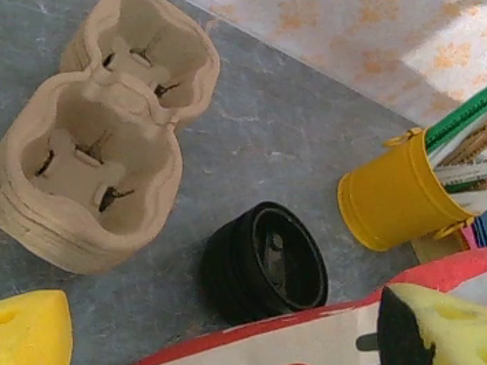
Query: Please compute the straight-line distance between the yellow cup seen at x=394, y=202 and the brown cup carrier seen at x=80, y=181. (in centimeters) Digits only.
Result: 31.7
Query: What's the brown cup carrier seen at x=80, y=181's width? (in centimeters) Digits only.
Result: 10.5
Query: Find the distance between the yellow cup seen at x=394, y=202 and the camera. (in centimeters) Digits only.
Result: 52.7
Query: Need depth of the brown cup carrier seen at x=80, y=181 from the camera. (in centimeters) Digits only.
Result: 35.7
